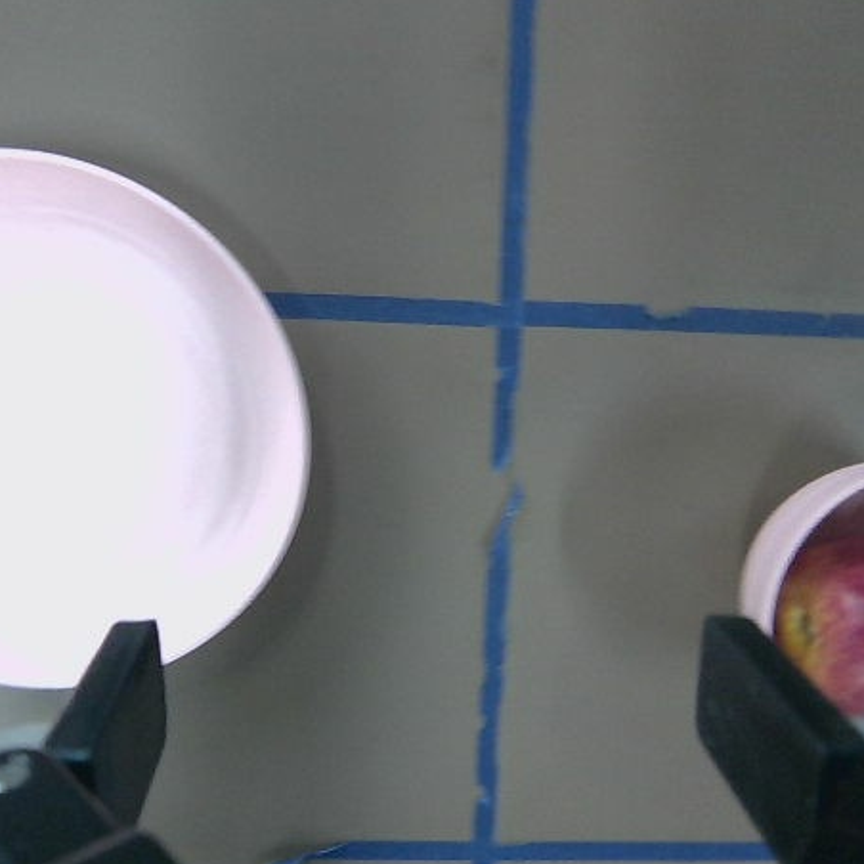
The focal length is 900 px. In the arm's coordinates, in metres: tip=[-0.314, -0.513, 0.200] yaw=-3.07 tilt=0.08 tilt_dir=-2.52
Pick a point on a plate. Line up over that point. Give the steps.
Plate: at (27, 423)
Where the gripper would land: (371, 444)
Gap right in the image ≈ -0.131 m
Gap up in the image ≈ 0.013 m
Image right, in the arm's axes = (cos(yaw), sin(yaw)) = (cos(-3.07), sin(-3.07)) = (-0.997, -0.072)
Image up, in the arm's axes = (-sin(yaw), cos(yaw)) = (0.072, -0.997)
Move = gap right · image right + gap up · image up = -0.131 · (-0.997, -0.072) + 0.013 · (0.072, -0.997) = (0.132, -0.004) m
Goal = tip + move = (-0.314, -0.513) + (0.132, -0.004) = (-0.182, -0.517) m
Length of the move = √(0.132² + (-0.004)²) = 0.132 m
Lined up to begin with (within 0.02 m)? 0.132 ≥ 0.02, so no
